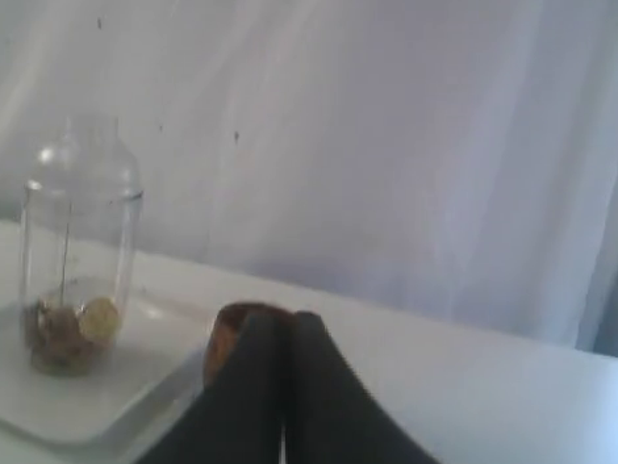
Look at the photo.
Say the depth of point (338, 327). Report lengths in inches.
26.2 in.

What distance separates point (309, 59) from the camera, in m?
0.730 m or so.

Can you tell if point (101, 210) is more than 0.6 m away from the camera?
No

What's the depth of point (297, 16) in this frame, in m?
Its depth is about 0.719 m.

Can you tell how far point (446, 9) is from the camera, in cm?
Maybe 69.7 cm.

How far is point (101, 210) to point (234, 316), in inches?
About 4.9 in, straight-line.

